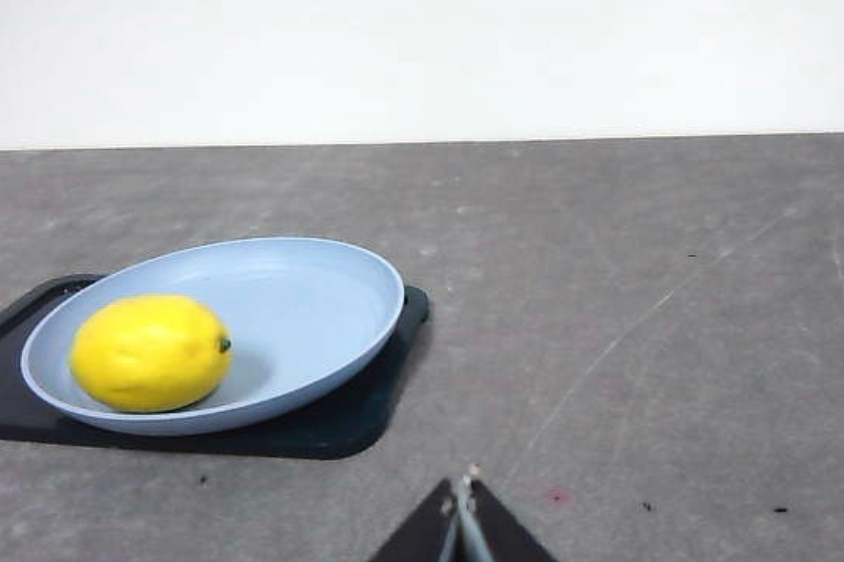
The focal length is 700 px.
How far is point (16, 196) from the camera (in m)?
0.67
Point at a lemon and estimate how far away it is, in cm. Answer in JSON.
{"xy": [151, 354], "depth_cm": 32.1}
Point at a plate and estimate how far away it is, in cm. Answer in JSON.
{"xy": [310, 307], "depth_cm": 42.6}
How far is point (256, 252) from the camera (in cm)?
46.3
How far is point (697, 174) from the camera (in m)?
0.63
